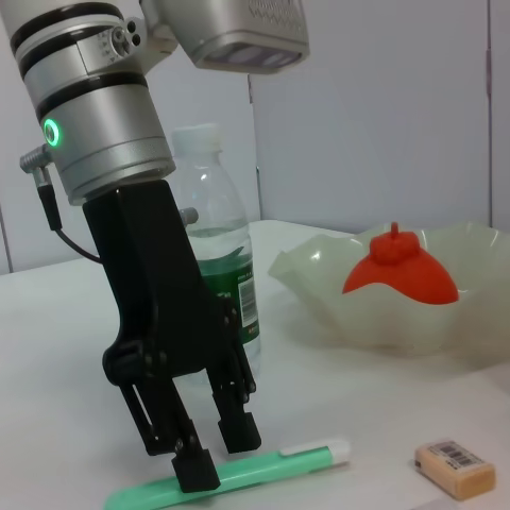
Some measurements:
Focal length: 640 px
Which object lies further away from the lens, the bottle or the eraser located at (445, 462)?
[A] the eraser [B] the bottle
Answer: [B]
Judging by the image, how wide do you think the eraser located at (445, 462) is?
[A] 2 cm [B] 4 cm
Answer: [A]
